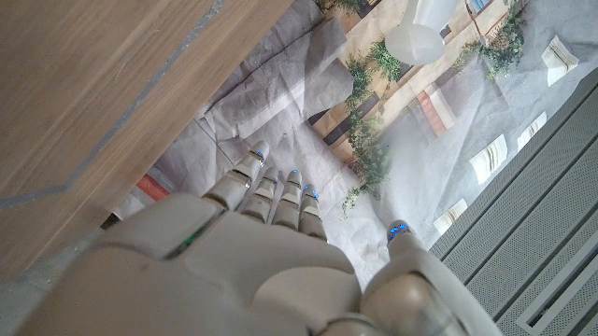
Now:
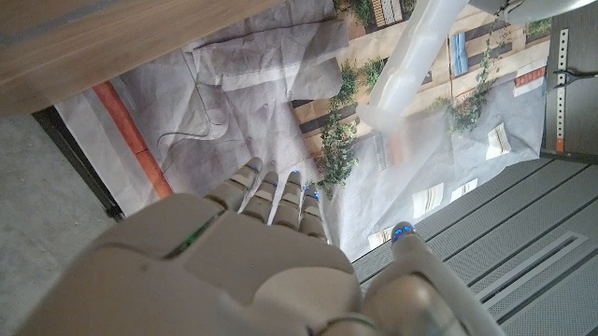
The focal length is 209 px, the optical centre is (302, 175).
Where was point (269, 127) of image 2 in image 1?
[295, 153]
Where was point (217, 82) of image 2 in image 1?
[234, 134]
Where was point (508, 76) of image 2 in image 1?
out of view
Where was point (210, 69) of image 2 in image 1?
[225, 124]
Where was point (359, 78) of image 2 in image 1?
[369, 67]
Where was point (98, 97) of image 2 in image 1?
[143, 191]
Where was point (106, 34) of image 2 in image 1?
[132, 141]
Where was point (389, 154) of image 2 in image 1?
[427, 128]
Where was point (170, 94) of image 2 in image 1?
[198, 162]
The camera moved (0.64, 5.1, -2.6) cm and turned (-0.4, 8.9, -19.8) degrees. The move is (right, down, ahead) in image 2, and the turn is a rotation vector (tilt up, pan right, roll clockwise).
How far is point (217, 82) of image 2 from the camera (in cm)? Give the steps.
Same point in image 1: (234, 134)
Lens distortion: small, but non-square pixels can throw off triangulation
Depth by eye ~ 56.1 cm
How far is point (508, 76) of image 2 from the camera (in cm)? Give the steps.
Same point in image 1: out of view, so can't triangulate
Depth by eye ~ 78.5 cm
